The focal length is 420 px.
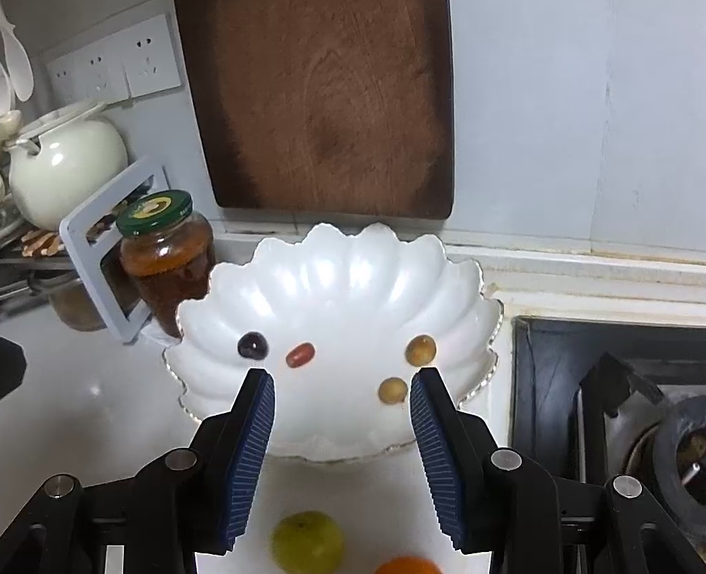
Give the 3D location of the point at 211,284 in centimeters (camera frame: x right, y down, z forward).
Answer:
(-14.0, -0.2, 40.6)

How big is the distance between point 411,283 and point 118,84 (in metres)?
0.430

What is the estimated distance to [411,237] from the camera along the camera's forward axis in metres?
0.458

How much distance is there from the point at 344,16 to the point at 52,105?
47.6cm

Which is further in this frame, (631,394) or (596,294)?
(596,294)

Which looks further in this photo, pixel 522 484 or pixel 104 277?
pixel 104 277

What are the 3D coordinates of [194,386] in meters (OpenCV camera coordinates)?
(-0.128, 0.082, 0.321)

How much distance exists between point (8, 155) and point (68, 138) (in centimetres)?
11.0

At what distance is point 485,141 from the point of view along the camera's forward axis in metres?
0.372

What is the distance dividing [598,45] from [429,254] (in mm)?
264

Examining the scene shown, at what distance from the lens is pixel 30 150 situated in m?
0.341

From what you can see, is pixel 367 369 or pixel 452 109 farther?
pixel 367 369

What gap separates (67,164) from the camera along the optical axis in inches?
14.60

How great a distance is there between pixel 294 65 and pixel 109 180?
240mm

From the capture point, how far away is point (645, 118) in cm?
30.3

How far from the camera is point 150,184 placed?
0.465m

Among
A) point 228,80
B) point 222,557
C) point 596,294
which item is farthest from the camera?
point 596,294

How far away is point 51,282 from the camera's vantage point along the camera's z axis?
1.325 ft

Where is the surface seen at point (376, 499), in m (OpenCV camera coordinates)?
(0.017, 0.155, 0.283)

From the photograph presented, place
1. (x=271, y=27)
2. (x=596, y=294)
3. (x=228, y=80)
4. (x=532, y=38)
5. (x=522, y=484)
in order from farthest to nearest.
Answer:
(x=596, y=294) → (x=228, y=80) → (x=271, y=27) → (x=532, y=38) → (x=522, y=484)

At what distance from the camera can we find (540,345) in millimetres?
373

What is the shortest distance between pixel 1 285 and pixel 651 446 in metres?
0.788

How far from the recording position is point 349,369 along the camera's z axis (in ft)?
1.240
